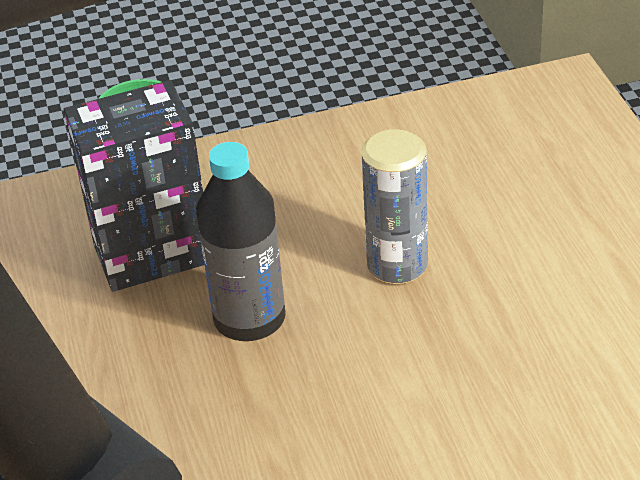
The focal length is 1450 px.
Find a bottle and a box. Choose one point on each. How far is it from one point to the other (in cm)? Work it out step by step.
Bottle: at (240, 248), depth ~ 114.0 cm
Box: at (139, 182), depth ~ 119.7 cm
Difference across the image ~ 10.2 cm
Depth difference = 119.7 - 114.0 = 5.7 cm
Straight-line distance = sqrt(difference across the image**2 + depth difference**2) = sqrt(10.2**2 + 5.7**2) = 11.7 cm
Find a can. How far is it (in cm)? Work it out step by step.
Position in the image: (395, 205)
Edges: (364, 206), (426, 206)
Span in the image = 426 - 364 = 62 px
Actual span ~ 5.1 cm
Depth = focal length * actual span / span in the image = 1450 * 5.1 / 62 = 119.3 cm
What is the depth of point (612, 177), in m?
1.34
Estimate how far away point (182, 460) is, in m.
1.12
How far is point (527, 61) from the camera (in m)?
2.64
